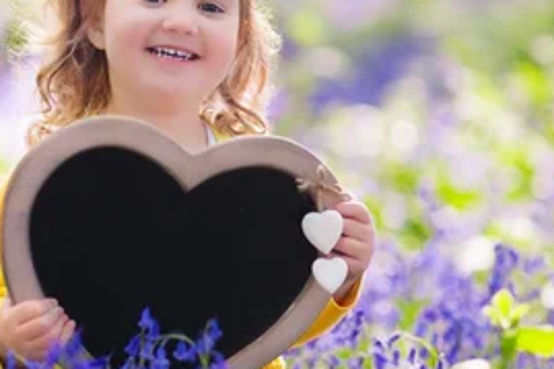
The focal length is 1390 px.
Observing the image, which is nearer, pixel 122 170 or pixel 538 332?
pixel 122 170

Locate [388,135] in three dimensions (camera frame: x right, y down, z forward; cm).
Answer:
(46, -20, 575)

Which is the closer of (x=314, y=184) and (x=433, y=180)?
(x=314, y=184)

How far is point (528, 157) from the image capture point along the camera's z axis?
5.44 m

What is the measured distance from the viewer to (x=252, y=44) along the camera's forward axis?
2638 millimetres

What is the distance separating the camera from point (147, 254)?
7.05 feet

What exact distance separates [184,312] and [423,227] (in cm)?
262

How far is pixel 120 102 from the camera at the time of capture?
2.38 meters

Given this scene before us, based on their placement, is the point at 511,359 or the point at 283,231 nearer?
the point at 283,231

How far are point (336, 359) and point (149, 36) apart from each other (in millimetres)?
786

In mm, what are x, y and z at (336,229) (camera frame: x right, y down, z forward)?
(93, 70, 2164)

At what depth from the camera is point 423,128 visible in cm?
594

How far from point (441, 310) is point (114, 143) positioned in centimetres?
112

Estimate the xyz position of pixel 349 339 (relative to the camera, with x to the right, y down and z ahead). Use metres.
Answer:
(0.14, 0.30, 2.76)

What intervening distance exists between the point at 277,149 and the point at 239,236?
15cm

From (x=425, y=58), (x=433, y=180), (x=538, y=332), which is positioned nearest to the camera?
(x=538, y=332)

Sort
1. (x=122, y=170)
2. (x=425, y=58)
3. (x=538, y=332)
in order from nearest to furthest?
(x=122, y=170) → (x=538, y=332) → (x=425, y=58)

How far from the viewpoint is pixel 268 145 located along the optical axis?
2.13 m

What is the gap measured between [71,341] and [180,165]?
31 centimetres

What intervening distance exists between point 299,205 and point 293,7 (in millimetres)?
7102

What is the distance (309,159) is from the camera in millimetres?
2150

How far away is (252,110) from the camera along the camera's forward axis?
266 centimetres

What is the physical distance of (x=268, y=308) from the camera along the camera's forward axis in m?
2.19
